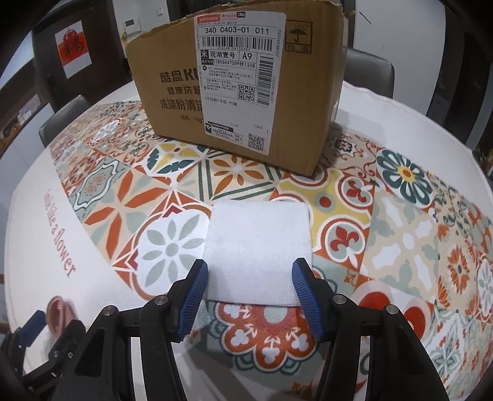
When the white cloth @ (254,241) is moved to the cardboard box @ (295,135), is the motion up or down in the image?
up
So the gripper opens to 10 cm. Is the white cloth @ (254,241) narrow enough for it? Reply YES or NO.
YES
